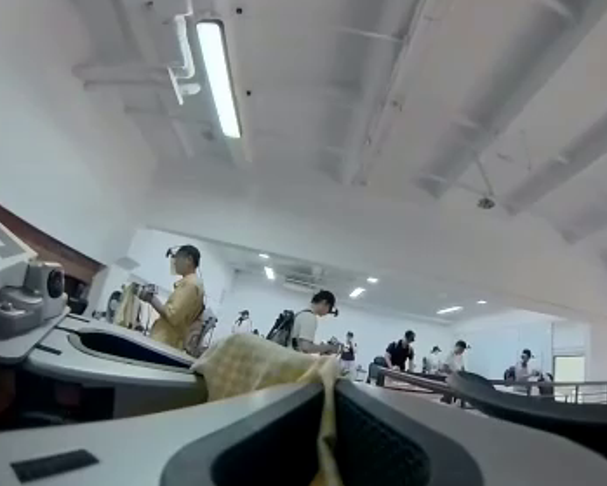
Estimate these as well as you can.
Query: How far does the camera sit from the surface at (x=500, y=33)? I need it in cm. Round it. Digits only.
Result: 153
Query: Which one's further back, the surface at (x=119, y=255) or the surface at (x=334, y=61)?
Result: surface at (x=119, y=255)
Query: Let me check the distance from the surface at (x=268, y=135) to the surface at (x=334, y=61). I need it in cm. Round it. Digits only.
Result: 135
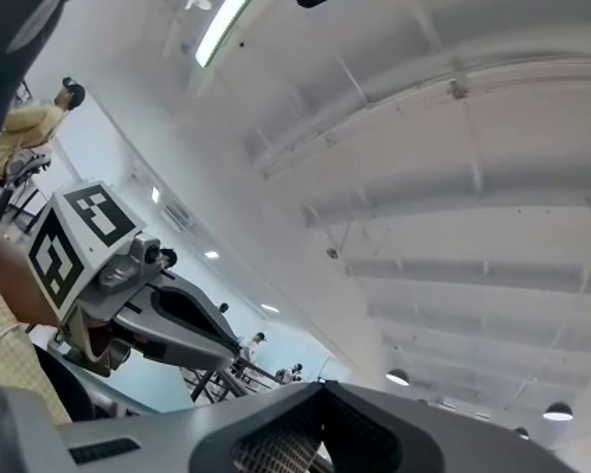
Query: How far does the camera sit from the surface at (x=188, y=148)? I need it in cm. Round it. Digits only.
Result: 307
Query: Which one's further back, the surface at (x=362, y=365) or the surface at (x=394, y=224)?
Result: surface at (x=362, y=365)
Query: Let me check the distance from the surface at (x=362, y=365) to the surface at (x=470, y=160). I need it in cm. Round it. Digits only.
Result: 539
